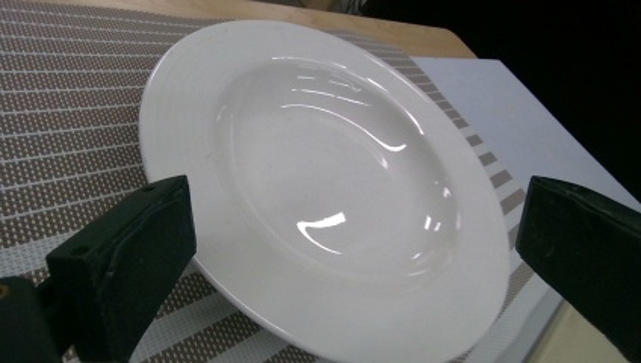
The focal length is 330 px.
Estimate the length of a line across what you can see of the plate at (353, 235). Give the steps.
Real size ≈ 19.3 cm
Edges: (162, 60), (485, 329)
Size in the image = √((485 − 162)² + (329 − 60)²) = 420 px
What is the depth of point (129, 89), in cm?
17.8
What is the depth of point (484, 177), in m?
0.222
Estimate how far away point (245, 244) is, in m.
0.125
